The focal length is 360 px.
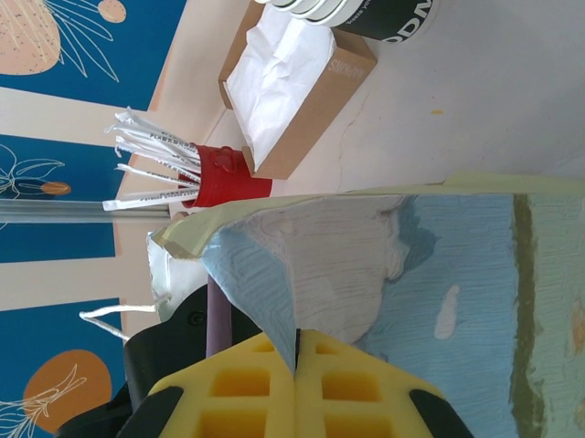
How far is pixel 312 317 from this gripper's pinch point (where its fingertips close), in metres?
0.025

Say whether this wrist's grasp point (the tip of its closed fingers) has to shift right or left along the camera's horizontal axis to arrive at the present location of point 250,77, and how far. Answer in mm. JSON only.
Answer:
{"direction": "left", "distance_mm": 57}

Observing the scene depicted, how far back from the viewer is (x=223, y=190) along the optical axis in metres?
0.509

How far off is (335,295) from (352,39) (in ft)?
1.089

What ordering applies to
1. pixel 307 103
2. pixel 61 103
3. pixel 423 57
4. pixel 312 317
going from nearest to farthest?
pixel 312 317
pixel 423 57
pixel 307 103
pixel 61 103

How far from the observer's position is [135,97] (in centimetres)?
64.0

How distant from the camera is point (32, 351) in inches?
29.52

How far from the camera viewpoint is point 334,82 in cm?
38.8

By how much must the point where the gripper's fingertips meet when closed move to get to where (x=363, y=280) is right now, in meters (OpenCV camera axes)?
(0.026, -0.010, 0.041)

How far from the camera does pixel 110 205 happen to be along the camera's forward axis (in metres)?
0.538

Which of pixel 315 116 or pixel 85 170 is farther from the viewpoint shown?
pixel 85 170

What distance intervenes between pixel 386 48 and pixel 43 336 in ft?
2.847

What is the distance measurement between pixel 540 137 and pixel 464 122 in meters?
0.061

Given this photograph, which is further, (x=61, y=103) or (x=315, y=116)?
(x=61, y=103)

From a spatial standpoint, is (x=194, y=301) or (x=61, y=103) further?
(x=61, y=103)

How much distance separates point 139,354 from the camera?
11.9 centimetres

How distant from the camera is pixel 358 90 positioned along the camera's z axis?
0.406 m

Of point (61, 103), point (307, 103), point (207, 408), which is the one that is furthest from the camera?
point (61, 103)

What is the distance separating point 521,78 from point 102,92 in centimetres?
61.4

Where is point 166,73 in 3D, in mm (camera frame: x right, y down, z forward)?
(-211, -249, 609)

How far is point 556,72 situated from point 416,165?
12.6cm

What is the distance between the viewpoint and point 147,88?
627 mm

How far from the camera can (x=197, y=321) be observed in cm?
12.8

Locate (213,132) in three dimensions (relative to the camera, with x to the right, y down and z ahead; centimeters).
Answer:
(-16.0, -17.9, 74.3)

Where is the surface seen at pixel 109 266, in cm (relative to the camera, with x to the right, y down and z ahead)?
(-46.2, 12.2, 90.9)

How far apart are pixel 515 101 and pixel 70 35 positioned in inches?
22.26

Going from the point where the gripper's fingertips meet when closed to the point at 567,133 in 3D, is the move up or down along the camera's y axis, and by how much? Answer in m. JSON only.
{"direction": "up", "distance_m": 0.093}
